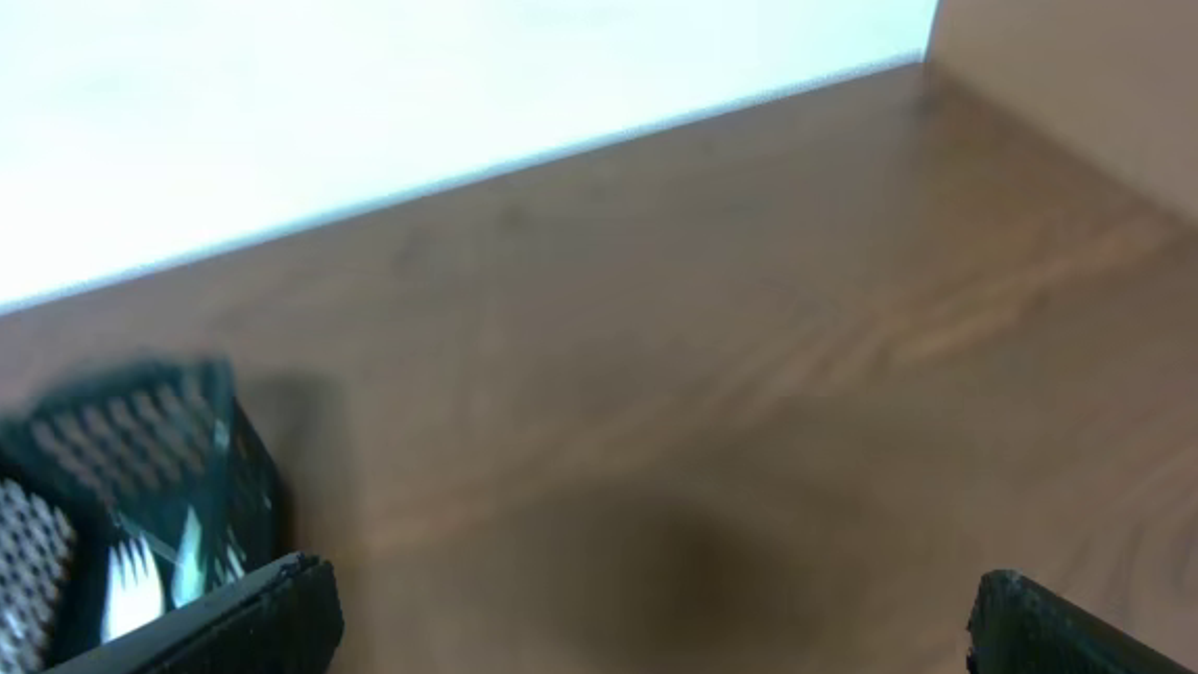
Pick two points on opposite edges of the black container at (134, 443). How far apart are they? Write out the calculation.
True size ~ 11.9 cm
Edges: (79, 381), (172, 586)
Apparent size = sqrt((172 - 79)**2 + (586 - 381)**2) = 225 px
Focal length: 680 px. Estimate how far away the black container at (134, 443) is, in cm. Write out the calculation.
Depth = focal length * true size / apparent size = 680 * 11.9 / 225 = 36.0 cm
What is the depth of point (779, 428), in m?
0.403
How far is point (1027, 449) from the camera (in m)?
0.377
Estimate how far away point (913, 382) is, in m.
0.418
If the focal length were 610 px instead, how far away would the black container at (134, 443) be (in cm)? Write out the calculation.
Depth = focal length * true size / apparent size = 610 * 11.9 / 225 = 32.3 cm
